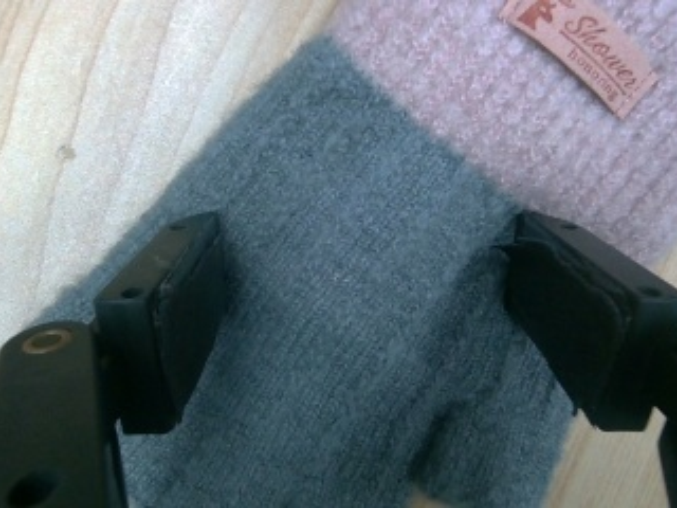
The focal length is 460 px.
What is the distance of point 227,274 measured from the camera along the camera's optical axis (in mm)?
98

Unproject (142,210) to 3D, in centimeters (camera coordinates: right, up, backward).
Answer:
(-4.8, 1.1, -11.3)

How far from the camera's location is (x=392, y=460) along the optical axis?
9.8 cm

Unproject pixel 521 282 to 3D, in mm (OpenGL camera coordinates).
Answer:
(37, -6, -93)

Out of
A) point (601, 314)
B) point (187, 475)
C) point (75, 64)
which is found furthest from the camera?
point (75, 64)

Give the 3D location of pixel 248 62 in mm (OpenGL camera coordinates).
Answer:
(-23, 49, -116)

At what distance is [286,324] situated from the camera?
9.6 centimetres

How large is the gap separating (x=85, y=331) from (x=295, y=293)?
41mm

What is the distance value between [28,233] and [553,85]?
12.7cm

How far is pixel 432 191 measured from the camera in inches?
3.92

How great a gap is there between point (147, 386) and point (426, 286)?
0.057 metres

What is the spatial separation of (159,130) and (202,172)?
18 millimetres

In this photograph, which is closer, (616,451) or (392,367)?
(392,367)

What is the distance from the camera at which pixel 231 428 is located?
9.4cm

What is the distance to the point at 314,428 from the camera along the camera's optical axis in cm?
9.5

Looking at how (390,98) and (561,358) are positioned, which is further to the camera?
(390,98)

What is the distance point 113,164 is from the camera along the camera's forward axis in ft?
0.372

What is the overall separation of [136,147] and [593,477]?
14.4cm

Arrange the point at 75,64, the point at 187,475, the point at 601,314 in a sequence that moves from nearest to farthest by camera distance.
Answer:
the point at 601,314
the point at 187,475
the point at 75,64

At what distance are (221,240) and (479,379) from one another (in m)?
0.062

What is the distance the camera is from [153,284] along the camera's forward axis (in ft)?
0.226

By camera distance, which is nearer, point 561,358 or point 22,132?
point 561,358

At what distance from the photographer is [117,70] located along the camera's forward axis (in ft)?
0.375
